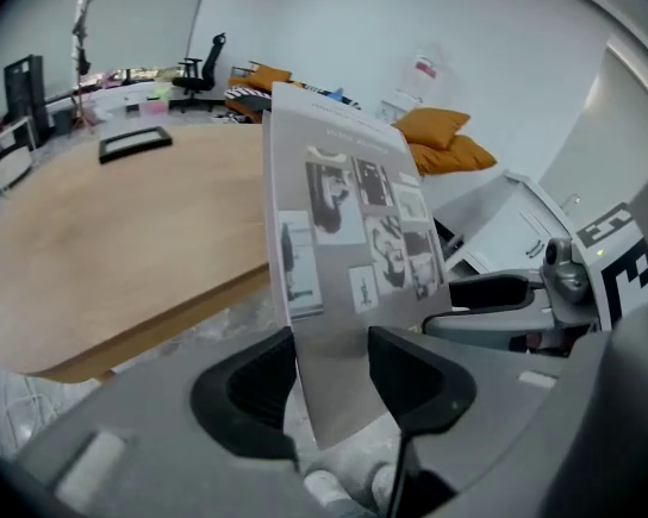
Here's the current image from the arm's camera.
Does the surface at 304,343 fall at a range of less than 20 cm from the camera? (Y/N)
Y.

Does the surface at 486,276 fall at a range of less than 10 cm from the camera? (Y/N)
N.

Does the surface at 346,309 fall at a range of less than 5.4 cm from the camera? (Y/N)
N.

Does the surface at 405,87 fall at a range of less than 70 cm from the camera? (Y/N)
N.

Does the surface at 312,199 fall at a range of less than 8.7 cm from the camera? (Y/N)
N.

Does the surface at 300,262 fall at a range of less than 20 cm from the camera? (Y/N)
Y.

